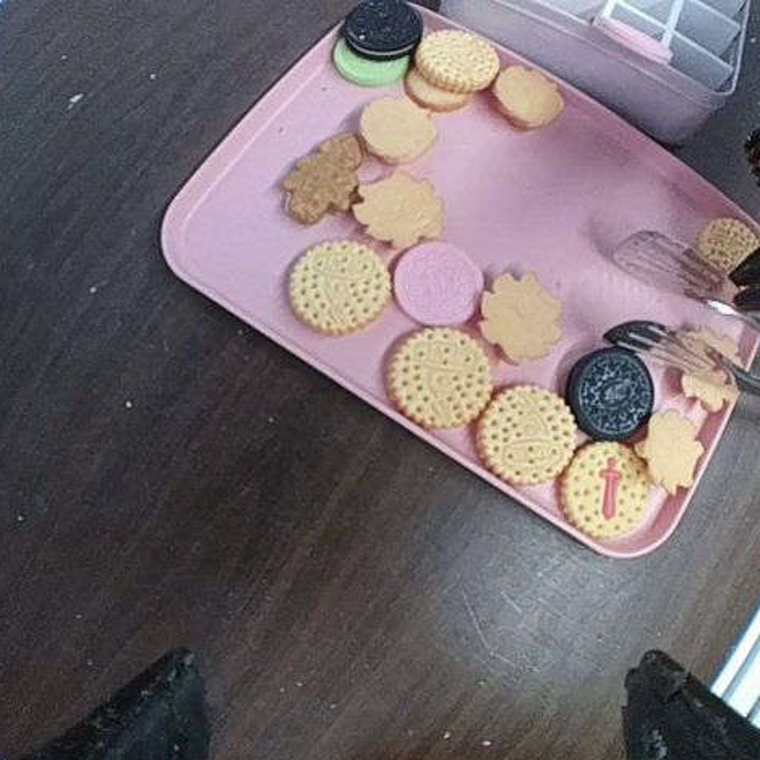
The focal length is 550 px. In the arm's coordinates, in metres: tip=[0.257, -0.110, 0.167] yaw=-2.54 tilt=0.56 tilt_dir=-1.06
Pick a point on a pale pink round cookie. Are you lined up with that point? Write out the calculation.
Pale pink round cookie: at (438, 282)
Where the gripper would land: (399, 563)
Error right in the picture ≈ 0.018 m
Error up in the picture ≈ 0.134 m
Picture right, in the arm's axes = (cos(yaw), sin(yaw)) = (cos(-2.54), sin(-2.54)) = (-0.824, -0.566)
Picture up, in the arm's axes = (-sin(yaw), cos(yaw)) = (0.566, -0.824)
Move = error right * picture right + error up * picture up = 0.018 * (-0.824, -0.566) + 0.134 * (0.566, -0.824) = (0.061, -0.121) m
New position = tip + move = (0.257, -0.110) + (0.061, -0.121) = (0.318, -0.231) m
Distance to move = sqrt(0.061^2 + (-0.121)^2) = 0.136 m
Lined up (within 0.02 m)? 0.136 >= 0.02, so no
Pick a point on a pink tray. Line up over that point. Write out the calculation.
Pink tray: at (543, 201)
Where the gripper would land: (399, 563)
Error right in the picture ≈ 0.077 m
Error up in the picture ≈ 0.186 m
Picture right, in the arm's axes = (cos(yaw), sin(yaw)) = (cos(-2.54), sin(-2.54)) = (-0.824, -0.566)
Picture up, in the arm's axes = (-sin(yaw), cos(yaw)) = (0.566, -0.824)
Move = error right * picture right + error up * picture up = 0.077 * (-0.824, -0.566) + 0.186 * (0.566, -0.824) = (0.042, -0.197) m
New position = tip + move = (0.257, -0.110) + (0.042, -0.197) = (0.299, -0.307) m
Distance to move = sqrt(0.042^2 + (-0.197)^2) = 0.201 m
Lined up before moving (within 0.02 m)? 0.201 >= 0.02, so no
